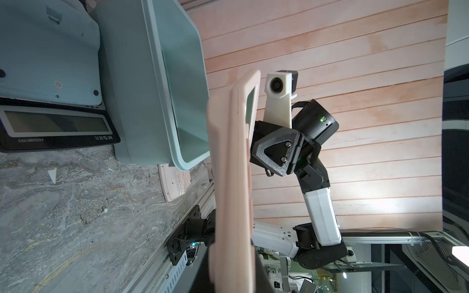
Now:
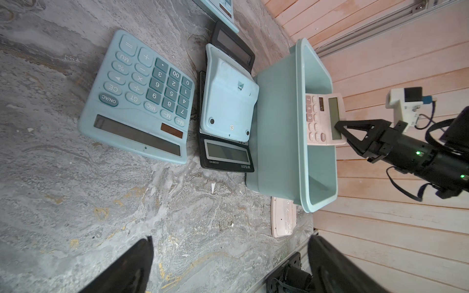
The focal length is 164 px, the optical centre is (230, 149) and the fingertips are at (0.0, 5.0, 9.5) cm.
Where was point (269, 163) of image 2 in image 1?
[136, 128]
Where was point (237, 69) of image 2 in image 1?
out of view
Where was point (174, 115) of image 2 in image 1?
out of view
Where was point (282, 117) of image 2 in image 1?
[139, 68]
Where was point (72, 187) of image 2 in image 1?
out of view
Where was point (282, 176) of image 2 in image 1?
[152, 140]
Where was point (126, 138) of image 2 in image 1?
out of view
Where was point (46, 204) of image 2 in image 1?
out of view
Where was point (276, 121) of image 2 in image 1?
[133, 74]
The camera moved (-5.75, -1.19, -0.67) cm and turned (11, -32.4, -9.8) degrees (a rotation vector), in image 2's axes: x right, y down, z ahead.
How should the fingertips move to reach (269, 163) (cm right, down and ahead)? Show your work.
Match in image 1: (136, 128)
Lens distortion: small
With the camera's turn undone = (136, 128) rotated by (-11, 32.4, 9.8) degrees = (239, 155)
Parallax in x = 239 - 269 = -30 px
Pixels from centre = 239 - 230 = 9 px
Depth = (focal length * move right - pixels from centre * move ahead) / parallax = (164 * (-5.75) - 9 * (-0.67)) / (-30) = (-943 - (-6.03)) / (-30) = -936.97 / (-30) = 31.2 cm
Right of the camera ≈ 7.4 cm
Down from the camera ≈ 2.5 cm
From the fingertips = (right, down, depth) - fingertips = (7.4, 2.5, 31.2) - (0.0, 5.0, 9.5) = (7.4, -2.5, 21.7) cm
Is that point where the fingertips would close? no
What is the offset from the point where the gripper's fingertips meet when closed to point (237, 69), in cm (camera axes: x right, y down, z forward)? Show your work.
Match in image 1: out of view, so can't triangulate
Depth ≈ 28.4 cm
Right of the camera ≈ 1.3 cm
Down from the camera ≈ -13.0 cm
From the fingertips = (right, down, depth) - fingertips = (1.3, -13.0, 28.4) - (0.0, 5.0, 9.5) = (1.3, -18.0, 18.9) cm
Is that point where the fingertips would close? no
